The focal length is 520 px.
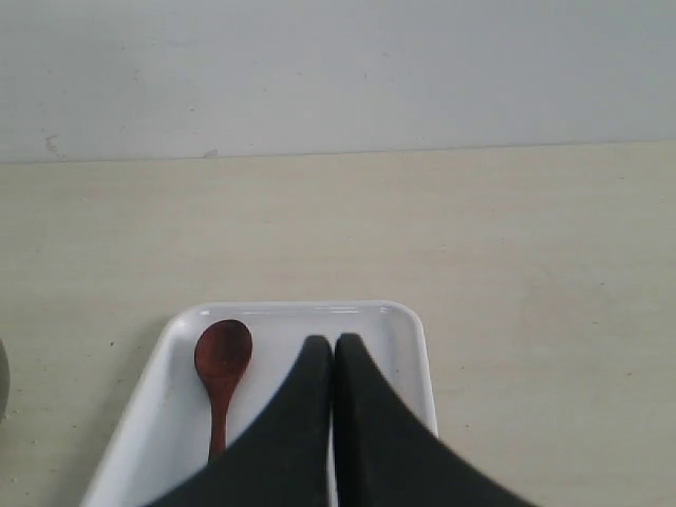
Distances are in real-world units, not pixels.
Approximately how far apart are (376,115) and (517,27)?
18.9cm

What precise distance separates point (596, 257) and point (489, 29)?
29.5cm

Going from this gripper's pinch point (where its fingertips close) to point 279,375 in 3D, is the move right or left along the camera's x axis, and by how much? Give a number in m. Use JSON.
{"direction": "left", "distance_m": 0.040}

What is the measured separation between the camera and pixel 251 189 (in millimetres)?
619

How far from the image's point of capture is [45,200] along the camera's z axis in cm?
62.1

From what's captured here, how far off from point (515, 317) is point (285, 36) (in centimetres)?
41.2

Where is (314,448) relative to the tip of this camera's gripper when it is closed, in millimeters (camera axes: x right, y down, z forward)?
(-3, -2, -48)

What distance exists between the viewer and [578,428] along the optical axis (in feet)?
1.065

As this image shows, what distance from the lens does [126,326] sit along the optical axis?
0.424m

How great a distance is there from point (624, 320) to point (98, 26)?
0.621 metres

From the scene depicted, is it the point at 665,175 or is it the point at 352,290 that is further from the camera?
the point at 665,175

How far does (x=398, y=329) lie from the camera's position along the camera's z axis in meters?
0.404

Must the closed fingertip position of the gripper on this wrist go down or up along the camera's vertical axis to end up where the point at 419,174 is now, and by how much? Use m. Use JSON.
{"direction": "up", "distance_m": 0.102}

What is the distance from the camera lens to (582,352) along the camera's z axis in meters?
0.377

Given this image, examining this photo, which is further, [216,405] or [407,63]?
[407,63]

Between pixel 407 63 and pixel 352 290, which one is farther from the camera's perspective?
pixel 407 63

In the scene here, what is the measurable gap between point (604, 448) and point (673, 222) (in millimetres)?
298

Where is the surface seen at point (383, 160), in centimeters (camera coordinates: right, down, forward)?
(6.1, -9.4, 67.3)

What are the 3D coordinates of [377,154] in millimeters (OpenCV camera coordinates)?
(54, -103, 687)

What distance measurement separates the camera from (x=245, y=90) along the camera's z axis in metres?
0.650

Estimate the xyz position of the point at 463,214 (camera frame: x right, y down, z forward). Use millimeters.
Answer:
(133, -18, 547)

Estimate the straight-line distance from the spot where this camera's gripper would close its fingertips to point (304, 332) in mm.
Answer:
292

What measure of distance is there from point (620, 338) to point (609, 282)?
0.068 m

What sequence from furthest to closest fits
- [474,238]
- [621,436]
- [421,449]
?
[474,238], [621,436], [421,449]

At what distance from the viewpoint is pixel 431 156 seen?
67.5 centimetres

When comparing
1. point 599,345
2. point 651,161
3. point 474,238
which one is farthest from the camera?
point 651,161

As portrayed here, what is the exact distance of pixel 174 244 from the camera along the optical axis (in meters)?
0.524
